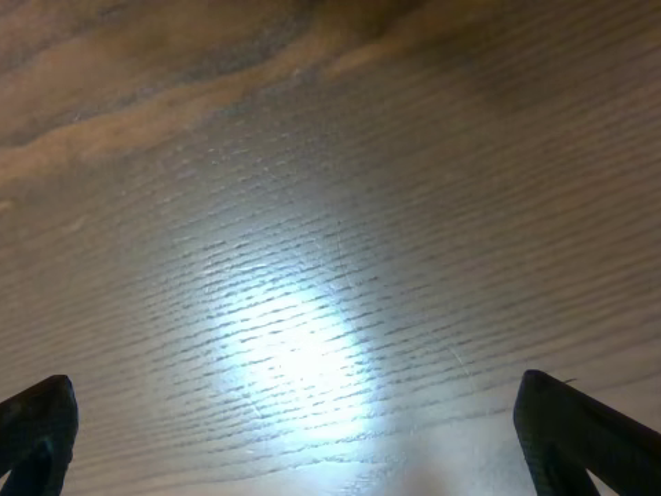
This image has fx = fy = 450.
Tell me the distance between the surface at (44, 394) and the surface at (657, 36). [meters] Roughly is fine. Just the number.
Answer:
0.21
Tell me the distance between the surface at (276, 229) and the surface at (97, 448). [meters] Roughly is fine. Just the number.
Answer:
0.15
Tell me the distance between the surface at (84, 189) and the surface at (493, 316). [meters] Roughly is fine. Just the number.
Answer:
0.18
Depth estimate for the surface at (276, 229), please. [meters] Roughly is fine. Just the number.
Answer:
0.18
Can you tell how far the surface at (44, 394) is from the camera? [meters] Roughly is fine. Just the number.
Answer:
0.08
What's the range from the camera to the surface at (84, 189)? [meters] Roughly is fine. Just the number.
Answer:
0.17
